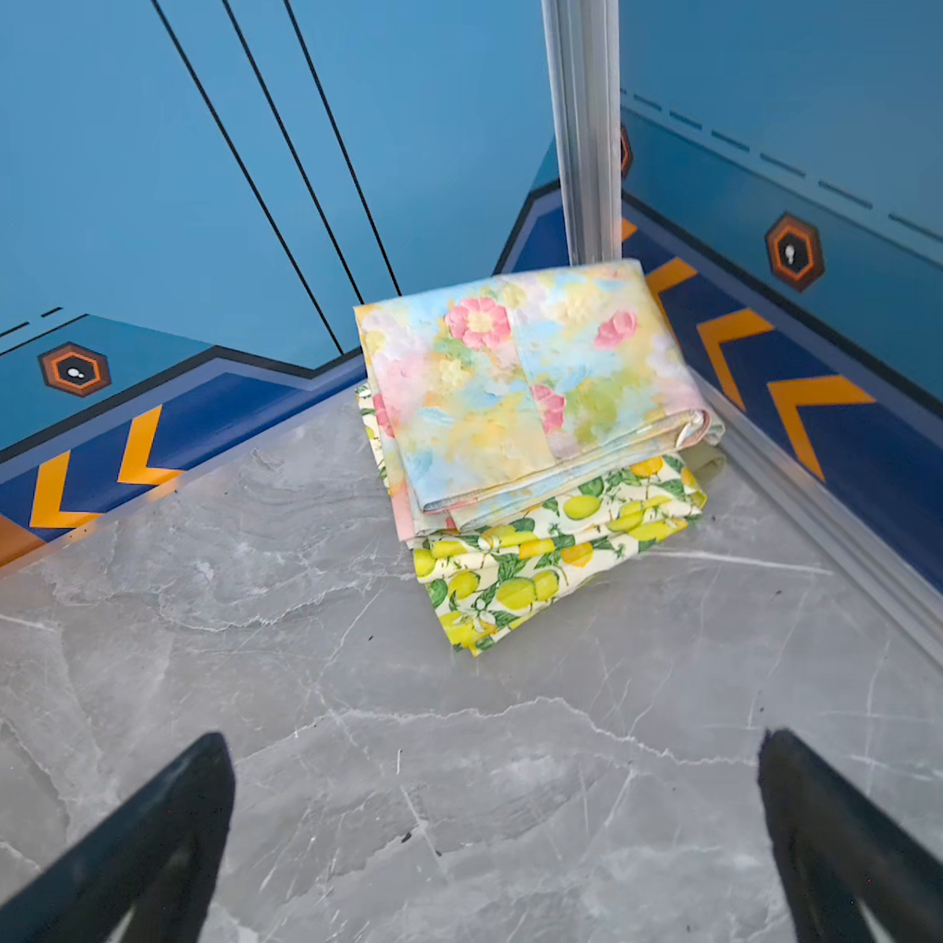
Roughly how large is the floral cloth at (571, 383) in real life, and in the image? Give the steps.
Real size: about 20.7 cm
Opposite edges: (380, 425), (682, 359)
Size in pixels = sqrt((682 - 380)^2 + (425 - 359)^2) = 309 px
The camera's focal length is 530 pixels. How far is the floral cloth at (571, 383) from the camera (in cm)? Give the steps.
Depth = focal length * real size / size in pixels = 530 * 20.7 / 309 = 35.5 cm
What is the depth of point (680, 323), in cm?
48.5
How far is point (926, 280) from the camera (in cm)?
26.7
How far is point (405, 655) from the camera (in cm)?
34.5
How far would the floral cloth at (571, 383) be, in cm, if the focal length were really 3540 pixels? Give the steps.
Depth = focal length * real size / size in pixels = 3540 * 20.7 / 309 = 237.1 cm
